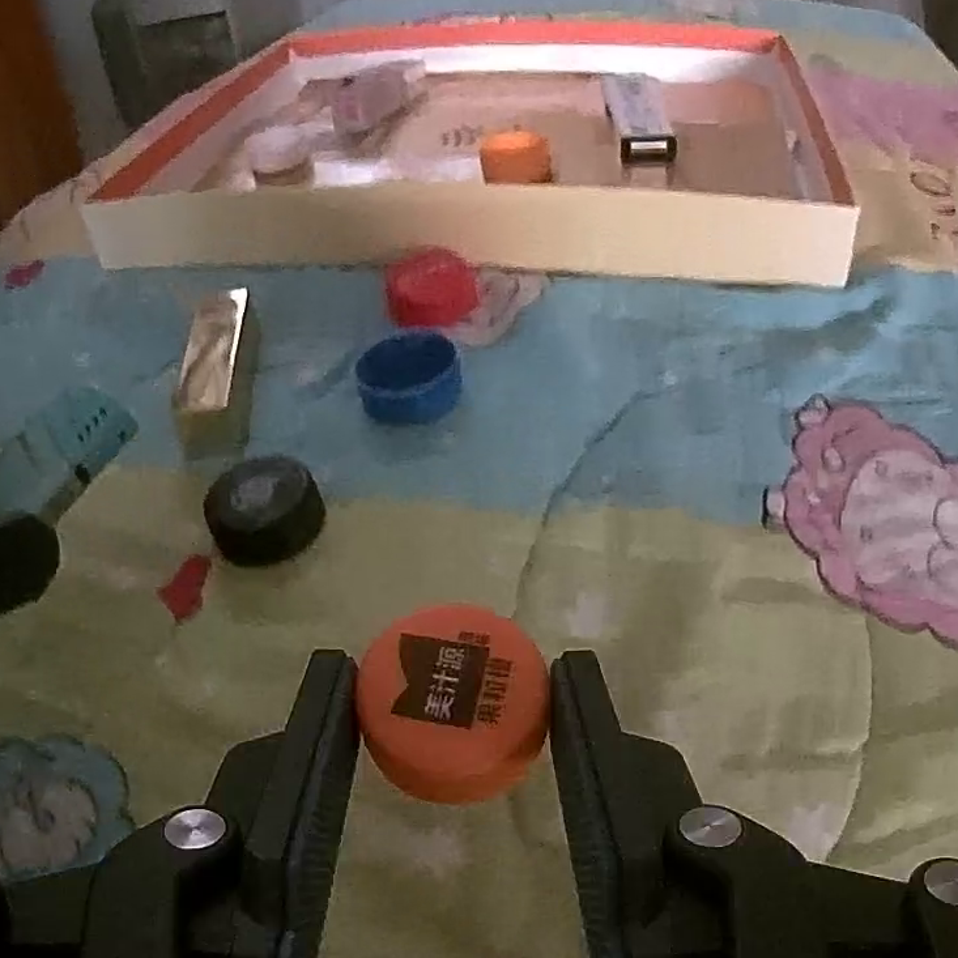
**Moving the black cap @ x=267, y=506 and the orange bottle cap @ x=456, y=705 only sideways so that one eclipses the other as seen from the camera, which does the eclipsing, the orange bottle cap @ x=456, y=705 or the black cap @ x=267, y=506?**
the orange bottle cap

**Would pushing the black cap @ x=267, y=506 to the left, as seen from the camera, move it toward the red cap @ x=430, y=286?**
no

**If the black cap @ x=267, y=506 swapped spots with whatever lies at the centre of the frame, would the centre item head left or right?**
left

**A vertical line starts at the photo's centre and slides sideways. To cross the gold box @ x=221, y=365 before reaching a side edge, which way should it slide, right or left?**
left

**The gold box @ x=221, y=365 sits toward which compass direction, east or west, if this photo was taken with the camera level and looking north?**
west

